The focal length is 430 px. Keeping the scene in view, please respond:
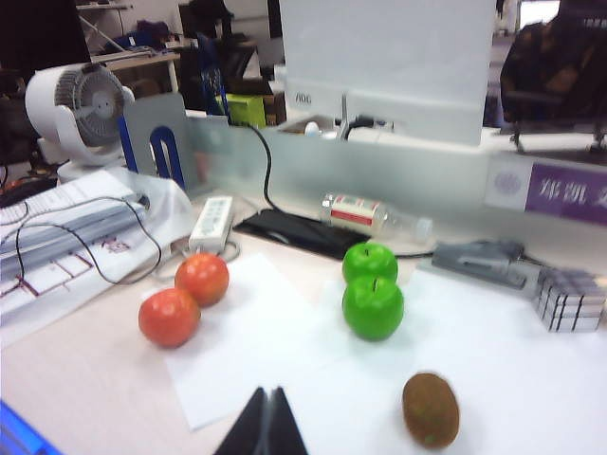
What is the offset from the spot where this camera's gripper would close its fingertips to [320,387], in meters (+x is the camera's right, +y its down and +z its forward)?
(0.022, 0.148, 0.401)

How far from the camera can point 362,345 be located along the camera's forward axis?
1.810 feet

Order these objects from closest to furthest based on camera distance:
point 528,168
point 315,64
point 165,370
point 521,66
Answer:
1. point 165,370
2. point 528,168
3. point 315,64
4. point 521,66

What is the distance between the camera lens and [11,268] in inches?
27.94

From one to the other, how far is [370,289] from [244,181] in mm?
555

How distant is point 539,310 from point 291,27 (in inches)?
31.44

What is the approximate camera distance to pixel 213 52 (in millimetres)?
1085

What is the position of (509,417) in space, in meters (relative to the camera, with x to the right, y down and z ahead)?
(0.205, 0.196, 0.444)

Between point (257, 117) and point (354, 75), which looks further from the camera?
point (257, 117)

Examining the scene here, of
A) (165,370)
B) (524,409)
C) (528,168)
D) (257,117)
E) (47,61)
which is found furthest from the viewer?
(47,61)

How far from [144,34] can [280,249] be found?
4060 mm

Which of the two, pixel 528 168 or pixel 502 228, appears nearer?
pixel 528 168

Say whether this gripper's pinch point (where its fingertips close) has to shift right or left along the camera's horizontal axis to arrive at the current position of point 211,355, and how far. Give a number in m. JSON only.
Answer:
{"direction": "left", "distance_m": 0.116}

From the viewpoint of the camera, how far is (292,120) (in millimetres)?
1245

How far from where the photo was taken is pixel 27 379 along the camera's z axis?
0.542m

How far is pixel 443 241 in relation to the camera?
77.0 centimetres

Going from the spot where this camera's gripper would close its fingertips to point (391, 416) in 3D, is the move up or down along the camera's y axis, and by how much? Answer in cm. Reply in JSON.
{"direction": "down", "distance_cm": 16.3}

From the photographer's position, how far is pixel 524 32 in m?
2.831

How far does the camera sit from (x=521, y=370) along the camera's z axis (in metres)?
0.498

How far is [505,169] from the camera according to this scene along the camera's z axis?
0.654 m

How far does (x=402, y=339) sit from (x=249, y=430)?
0.503 m

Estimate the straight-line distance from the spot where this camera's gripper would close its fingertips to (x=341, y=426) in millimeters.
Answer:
395

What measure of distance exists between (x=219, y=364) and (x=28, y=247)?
425 mm

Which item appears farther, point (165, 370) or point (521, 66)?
point (521, 66)

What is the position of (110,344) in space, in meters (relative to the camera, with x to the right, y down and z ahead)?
(-0.270, 0.161, 0.589)

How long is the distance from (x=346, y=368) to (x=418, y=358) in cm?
8.9

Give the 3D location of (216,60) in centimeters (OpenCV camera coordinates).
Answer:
(-23.3, -42.0, 109.4)
